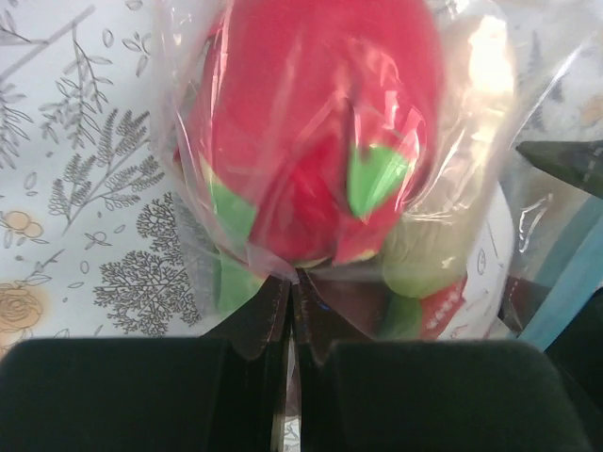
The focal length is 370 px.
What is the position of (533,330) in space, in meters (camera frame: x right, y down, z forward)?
(0.136, 0.057, 0.208)

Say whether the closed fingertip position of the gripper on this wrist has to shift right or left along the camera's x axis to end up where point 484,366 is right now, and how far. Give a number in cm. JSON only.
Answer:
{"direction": "right", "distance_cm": 1.8}

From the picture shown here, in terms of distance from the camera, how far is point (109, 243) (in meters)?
0.192

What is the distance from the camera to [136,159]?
178 millimetres

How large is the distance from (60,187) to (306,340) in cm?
15.8

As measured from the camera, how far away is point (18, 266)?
0.611 feet

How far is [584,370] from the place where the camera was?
18.8 centimetres

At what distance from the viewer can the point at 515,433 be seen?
2.9 centimetres

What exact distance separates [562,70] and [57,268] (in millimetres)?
300

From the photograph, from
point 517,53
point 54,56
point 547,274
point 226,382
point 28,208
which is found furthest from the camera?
point 547,274

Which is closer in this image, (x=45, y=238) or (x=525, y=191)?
(x=45, y=238)

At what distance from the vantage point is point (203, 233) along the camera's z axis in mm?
201

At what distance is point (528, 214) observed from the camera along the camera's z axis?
238mm

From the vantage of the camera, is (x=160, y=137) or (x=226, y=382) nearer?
(x=226, y=382)

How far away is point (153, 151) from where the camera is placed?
0.178 m

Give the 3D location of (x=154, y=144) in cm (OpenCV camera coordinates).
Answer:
(-6.7, -4.1, 17.7)

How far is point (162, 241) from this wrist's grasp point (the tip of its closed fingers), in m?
0.086

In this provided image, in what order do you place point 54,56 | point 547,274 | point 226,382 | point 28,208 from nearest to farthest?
point 226,382 < point 54,56 < point 28,208 < point 547,274

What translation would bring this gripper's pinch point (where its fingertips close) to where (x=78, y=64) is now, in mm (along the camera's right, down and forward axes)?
(-91, -89, 8)

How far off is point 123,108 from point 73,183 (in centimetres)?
4.4

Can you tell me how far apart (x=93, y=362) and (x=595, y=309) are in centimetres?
27.2

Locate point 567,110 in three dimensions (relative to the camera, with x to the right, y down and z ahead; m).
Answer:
(0.166, -0.072, 0.222)

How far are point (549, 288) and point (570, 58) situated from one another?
0.442 ft

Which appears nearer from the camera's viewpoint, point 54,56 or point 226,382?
point 226,382

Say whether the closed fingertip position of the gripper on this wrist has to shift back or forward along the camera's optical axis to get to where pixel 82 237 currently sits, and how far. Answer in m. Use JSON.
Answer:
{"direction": "forward", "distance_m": 0.038}

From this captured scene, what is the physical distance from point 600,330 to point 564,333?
0.021 metres

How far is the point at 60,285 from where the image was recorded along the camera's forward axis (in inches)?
7.69
